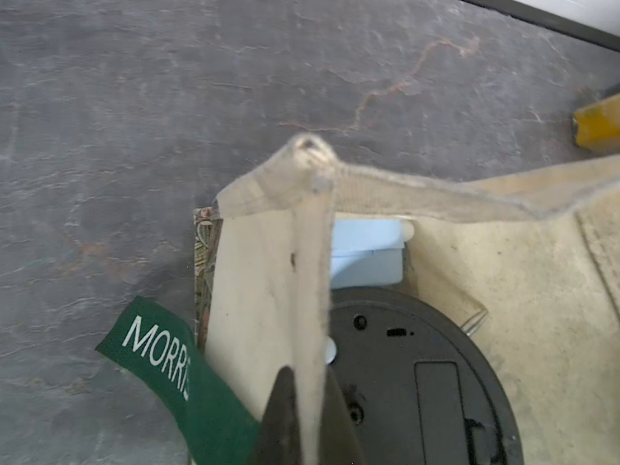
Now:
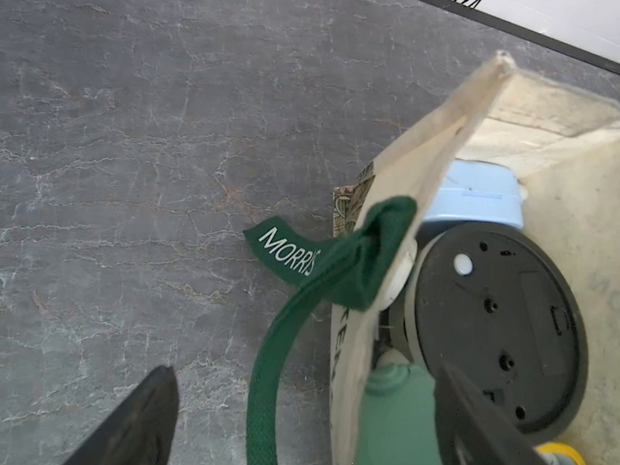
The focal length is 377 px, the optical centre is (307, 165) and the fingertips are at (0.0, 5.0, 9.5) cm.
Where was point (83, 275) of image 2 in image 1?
out of view
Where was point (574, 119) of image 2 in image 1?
[460, 210]
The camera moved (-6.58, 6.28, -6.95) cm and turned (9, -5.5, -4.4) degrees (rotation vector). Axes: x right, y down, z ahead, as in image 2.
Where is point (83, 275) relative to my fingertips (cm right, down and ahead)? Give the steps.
In image 1: out of view, so can't triangulate
Estimated depth ~ 29.2 cm
Right of the camera ~ -17.4 cm
Down from the camera ~ 7.9 cm
Offset = (right, down, depth) - fingertips = (-17.4, 7.9, 29.2) - (0.0, 5.0, 9.5) = (-17.4, 2.9, 19.7) cm
Between the fingers? no
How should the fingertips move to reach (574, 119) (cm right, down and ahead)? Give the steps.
In image 1: (460, 210)
Lens distortion: small
With the camera's turn undone = (460, 210) rotated by (-9, 5.5, 4.4) degrees = (504, 290)
Disparity in y = 290 - 119 = 171 px
Pixels from centre = 290 - 165 = 125 px
Depth = (focal length * move down - pixels from centre * move ahead) / disparity = (377 * 6.28 - 125 * (-6.95)) / 171 = (2367.56 - (-868.75)) / 171 = 3236.31 / 171 = 18.9 cm
Right of the camera = (x - centre x) * depth / focal length = (574 - 307) * 18.9 / 377 = 13.4 cm
Down from the camera = (y - centre y) * depth / focal length = (119 - 165) * 18.9 / 377 = -2.3 cm
Offset = (right, down, depth) - fingertips = (13.4, -2.3, 18.9) - (0.0, 5.0, 9.5) = (13.4, -7.3, 9.4) cm
Between the fingers? no
